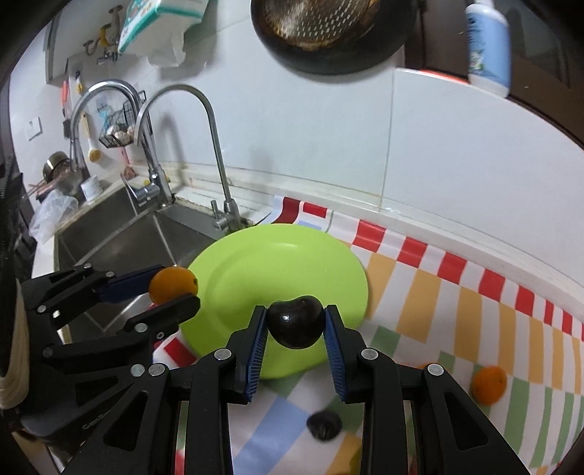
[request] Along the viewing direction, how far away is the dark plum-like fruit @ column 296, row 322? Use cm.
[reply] From the lens, the dark plum-like fruit @ column 296, row 322 is about 10.3 centimeters away.
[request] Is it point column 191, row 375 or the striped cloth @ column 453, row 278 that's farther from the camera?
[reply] Of point column 191, row 375 and the striped cloth @ column 453, row 278, the one sitting further away is the striped cloth @ column 453, row 278.
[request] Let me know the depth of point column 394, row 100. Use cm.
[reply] From where the picture was taken, point column 394, row 100 is about 20.8 centimeters away.
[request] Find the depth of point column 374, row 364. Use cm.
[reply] Seen from the camera, point column 374, row 364 lies at a depth of 6.8 centimeters.
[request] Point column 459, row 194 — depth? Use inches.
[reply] From the lens, point column 459, row 194 is about 9.0 inches away.
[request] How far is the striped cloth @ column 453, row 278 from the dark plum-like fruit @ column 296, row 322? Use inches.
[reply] The dark plum-like fruit @ column 296, row 322 lies at a distance from the striped cloth @ column 453, row 278 of about 10.4 inches.
